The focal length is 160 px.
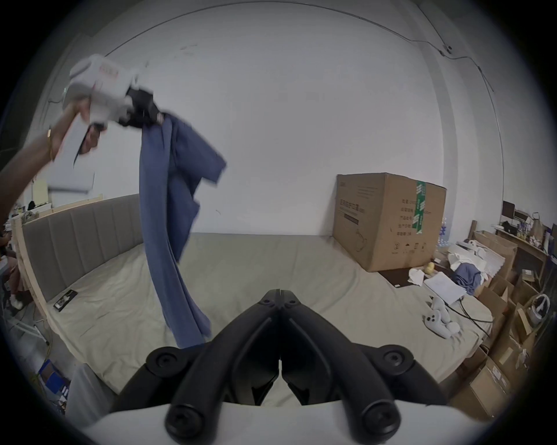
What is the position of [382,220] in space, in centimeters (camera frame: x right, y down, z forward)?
(47.9, -1.2, 66.5)

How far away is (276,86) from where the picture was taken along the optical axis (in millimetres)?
995

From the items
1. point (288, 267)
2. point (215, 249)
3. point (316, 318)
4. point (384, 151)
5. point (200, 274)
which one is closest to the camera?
point (316, 318)

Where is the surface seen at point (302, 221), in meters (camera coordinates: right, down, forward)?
(0.188, -0.009, 1.283)

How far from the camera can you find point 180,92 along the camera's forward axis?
0.954 metres

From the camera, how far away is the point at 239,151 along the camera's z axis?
1131 mm

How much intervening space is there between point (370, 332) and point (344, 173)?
3.679 feet

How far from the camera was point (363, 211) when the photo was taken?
2.694ft

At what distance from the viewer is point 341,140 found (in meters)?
1.122

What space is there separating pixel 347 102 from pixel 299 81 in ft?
1.379

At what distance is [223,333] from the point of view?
6.3 cm

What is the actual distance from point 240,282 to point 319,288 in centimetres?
32.0

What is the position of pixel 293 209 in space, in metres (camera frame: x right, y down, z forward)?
(0.119, -0.106, 1.257)

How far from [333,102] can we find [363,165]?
0.560m

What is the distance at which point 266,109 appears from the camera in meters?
1.049

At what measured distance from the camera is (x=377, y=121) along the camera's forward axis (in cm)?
106.4

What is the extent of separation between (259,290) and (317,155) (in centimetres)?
102.0

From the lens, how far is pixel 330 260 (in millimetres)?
863

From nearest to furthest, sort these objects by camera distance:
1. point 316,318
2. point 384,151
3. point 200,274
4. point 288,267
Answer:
1. point 316,318
2. point 200,274
3. point 288,267
4. point 384,151

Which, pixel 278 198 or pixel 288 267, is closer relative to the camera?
pixel 288 267

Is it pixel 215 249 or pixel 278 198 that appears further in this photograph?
pixel 278 198

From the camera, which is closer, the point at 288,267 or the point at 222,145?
the point at 288,267

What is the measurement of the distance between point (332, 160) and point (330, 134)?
20.8cm
